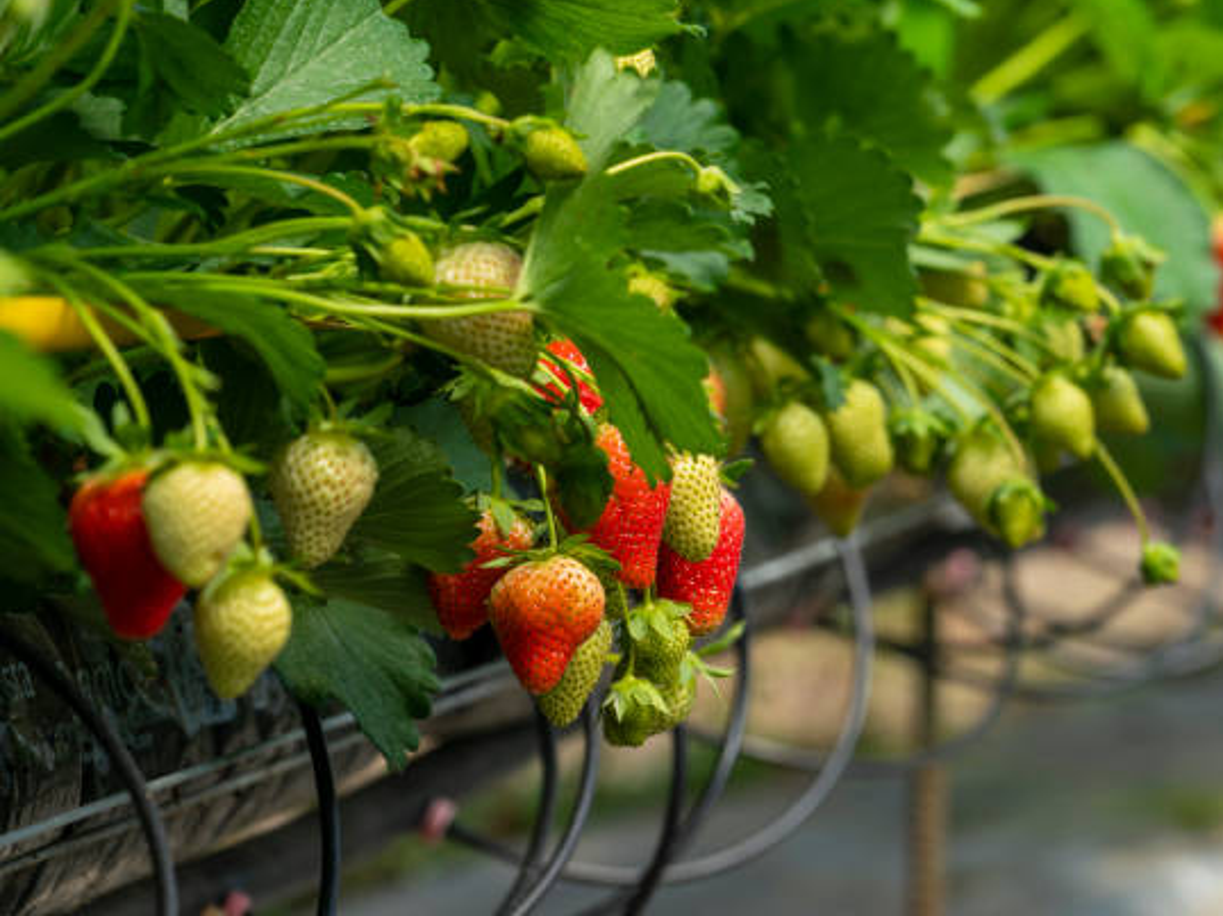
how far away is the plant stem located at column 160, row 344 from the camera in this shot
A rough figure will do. I'd estimate 57 centimetres.
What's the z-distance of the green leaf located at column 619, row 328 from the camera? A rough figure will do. The camera is 60 centimetres from the green leaf located at column 619, row 328.
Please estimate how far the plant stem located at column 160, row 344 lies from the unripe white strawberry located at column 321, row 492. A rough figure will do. Somewhere around 5 centimetres.
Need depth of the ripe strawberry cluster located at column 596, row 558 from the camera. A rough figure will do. It's roughly 66 centimetres from the lens.
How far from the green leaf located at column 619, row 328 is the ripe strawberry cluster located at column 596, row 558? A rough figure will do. 8 centimetres or so.
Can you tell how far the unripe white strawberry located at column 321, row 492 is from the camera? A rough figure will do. 59 centimetres or so.
